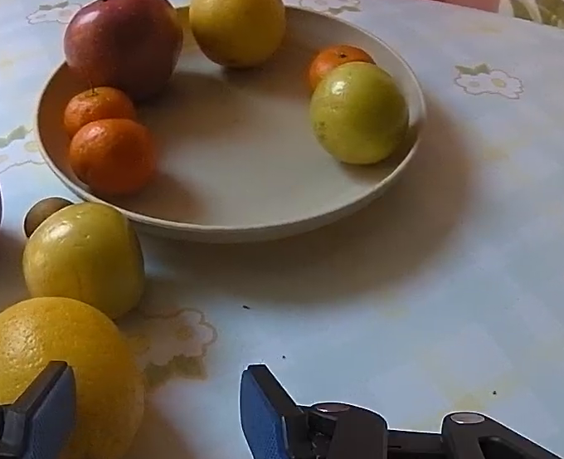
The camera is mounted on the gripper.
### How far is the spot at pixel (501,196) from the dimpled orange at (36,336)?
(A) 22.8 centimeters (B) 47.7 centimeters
(A) 22.8 centimeters

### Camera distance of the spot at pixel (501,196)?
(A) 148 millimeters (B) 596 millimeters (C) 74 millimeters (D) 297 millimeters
(D) 297 millimeters

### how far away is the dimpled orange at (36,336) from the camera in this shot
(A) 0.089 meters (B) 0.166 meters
(B) 0.166 meters

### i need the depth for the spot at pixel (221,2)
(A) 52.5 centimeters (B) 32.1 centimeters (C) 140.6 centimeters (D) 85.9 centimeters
(B) 32.1 centimeters

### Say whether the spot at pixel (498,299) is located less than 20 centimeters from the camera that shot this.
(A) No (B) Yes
(A) No

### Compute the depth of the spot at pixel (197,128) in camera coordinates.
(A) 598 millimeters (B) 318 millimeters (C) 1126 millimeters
(B) 318 millimeters

